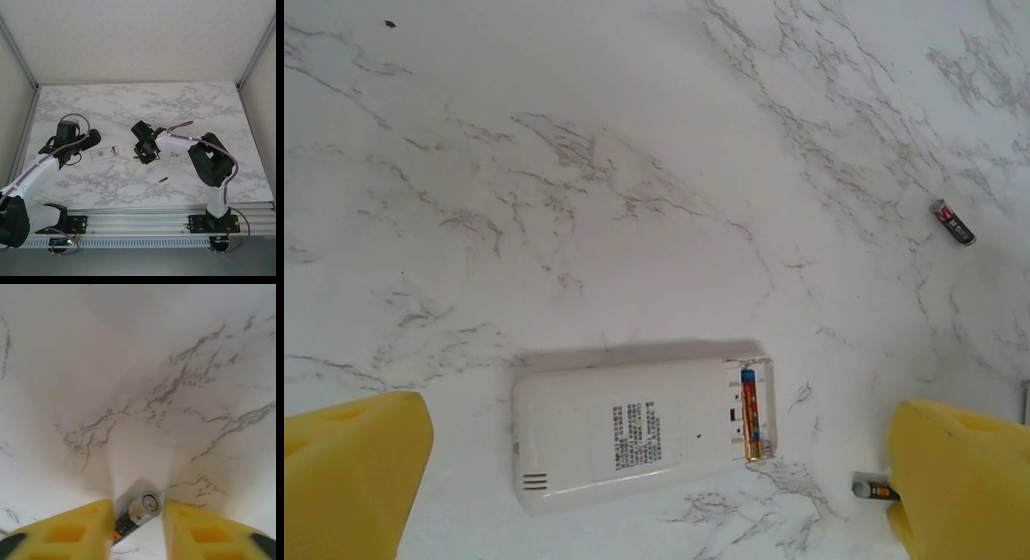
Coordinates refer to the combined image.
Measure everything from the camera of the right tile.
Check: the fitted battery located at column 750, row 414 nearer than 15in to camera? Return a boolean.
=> True
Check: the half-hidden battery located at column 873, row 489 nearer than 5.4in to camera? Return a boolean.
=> False
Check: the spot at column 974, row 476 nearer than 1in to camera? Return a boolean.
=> False
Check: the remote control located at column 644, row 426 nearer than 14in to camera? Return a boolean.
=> True
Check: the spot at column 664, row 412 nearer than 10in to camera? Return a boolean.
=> True
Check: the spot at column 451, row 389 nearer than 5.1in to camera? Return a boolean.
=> False
